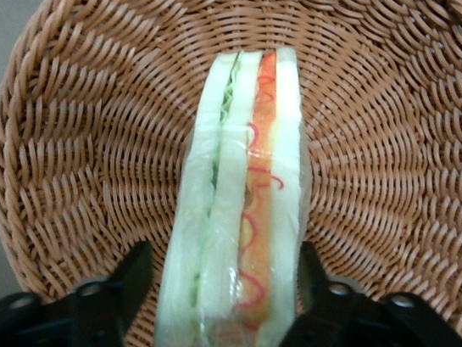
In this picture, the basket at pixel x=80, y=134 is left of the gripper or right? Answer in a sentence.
To bring the tool in line with the basket at pixel x=80, y=134, nudge it left.
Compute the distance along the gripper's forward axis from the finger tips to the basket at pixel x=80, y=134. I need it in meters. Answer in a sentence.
Projected onto the approach axis, the distance from the fingertips to the basket at pixel x=80, y=134 comes to 0.056 meters.
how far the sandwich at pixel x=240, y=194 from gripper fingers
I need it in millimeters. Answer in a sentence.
The gap from the gripper tips to the sandwich at pixel x=240, y=194 is around 48 millimeters.
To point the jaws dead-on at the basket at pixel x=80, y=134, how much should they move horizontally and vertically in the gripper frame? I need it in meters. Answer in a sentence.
The sideways and vertical offset from the gripper's axis to the basket at pixel x=80, y=134 is 0.097 meters to the left and 0.053 meters up.
